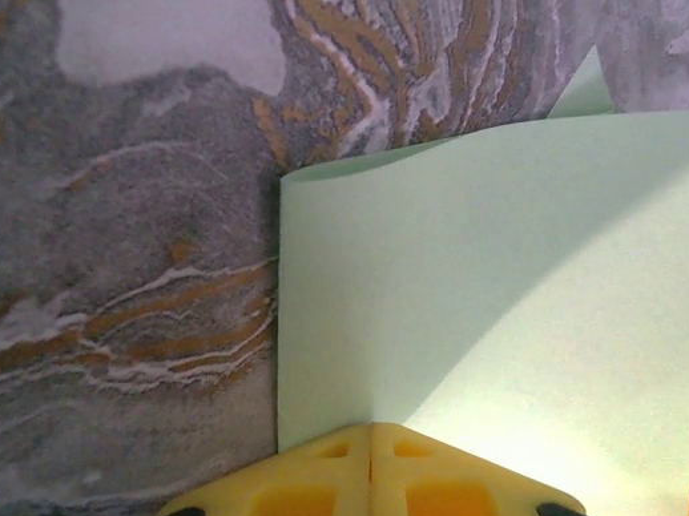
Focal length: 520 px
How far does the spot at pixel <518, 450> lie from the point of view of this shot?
4.1 in
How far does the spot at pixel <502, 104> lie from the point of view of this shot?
3.2 in
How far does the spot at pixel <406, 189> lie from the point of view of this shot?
2.8 in
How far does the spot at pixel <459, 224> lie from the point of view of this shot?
3.2 in
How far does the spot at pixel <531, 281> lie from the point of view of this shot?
3.7 in
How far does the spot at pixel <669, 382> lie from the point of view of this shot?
4.2 in
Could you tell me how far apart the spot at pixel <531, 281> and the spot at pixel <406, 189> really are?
1.4 in
